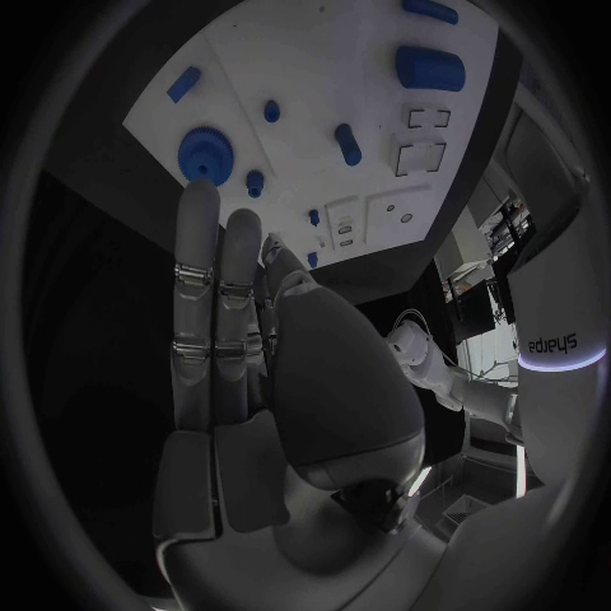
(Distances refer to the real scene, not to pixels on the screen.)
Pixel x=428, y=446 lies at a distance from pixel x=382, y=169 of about one thousand six hundred seventy-four millimetres.
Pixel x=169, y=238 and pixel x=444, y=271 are one thousand nine hundred thirty-six millimetres apart.
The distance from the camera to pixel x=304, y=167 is one hundred seventy millimetres.
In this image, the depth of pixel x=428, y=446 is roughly one thousand eleven millimetres.
